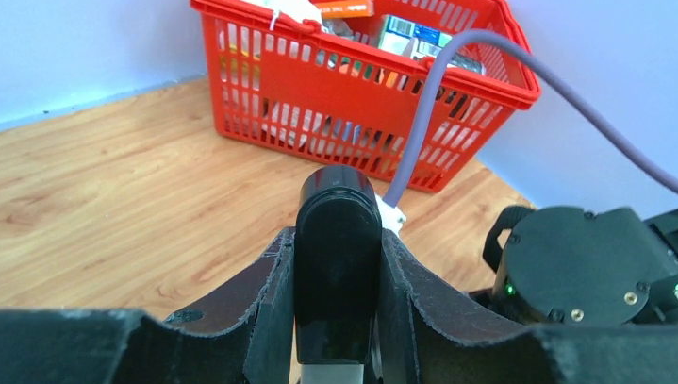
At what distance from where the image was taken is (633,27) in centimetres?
58.1

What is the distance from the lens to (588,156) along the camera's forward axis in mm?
695

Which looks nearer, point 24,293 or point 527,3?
point 24,293

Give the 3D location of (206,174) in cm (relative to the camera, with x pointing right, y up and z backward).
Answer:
(-19.4, 2.6, -59.6)

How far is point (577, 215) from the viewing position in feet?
0.583

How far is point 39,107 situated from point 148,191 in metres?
0.232

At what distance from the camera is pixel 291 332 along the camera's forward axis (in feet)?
0.401

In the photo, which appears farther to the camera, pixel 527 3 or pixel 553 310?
pixel 527 3

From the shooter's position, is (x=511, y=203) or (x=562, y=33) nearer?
(x=562, y=33)

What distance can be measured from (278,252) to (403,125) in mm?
478

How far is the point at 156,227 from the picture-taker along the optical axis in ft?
1.704

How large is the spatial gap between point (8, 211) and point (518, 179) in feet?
2.686

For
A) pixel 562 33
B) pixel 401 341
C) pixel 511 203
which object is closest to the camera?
pixel 401 341

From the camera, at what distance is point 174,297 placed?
18.40 inches

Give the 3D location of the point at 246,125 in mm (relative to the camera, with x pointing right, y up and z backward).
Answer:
(-141, 101, -623)

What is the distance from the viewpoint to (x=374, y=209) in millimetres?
124

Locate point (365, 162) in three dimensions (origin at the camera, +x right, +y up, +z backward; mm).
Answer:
(42, 47, -651)

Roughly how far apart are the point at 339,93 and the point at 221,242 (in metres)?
0.248

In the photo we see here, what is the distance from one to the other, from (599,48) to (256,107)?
53.4cm

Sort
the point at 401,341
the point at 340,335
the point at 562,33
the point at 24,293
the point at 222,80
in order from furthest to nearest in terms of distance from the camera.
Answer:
the point at 562,33 → the point at 222,80 → the point at 24,293 → the point at 340,335 → the point at 401,341

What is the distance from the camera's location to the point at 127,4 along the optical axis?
0.597 m

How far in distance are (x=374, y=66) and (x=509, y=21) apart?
0.986 ft

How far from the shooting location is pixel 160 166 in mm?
585
